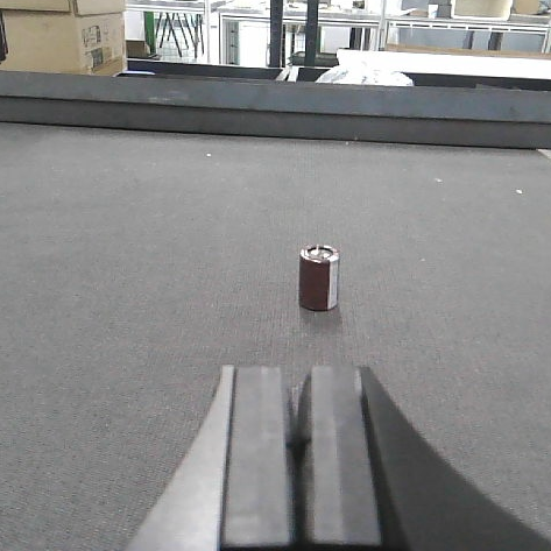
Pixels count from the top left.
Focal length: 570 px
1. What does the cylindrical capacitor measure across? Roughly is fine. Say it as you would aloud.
twenty-nine millimetres
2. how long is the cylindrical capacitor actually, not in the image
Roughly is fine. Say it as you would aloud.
forty-nine millimetres
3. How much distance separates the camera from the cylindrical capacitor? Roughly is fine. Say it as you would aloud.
four hundred twenty-two millimetres
